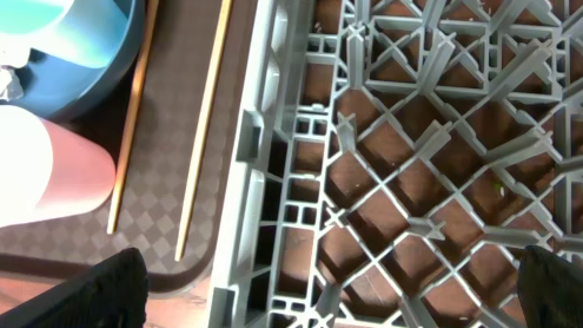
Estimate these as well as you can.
**Does the blue dish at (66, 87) lie on the left-hand or right-hand side of the gripper? Tell me briefly.**
Pretty sure it's left.

**how far forward along the tool axis is the blue dish relative to the finger tips
(in centimeters) Roughly is fine. Tell me briefly.**
Estimated 25 centimeters.

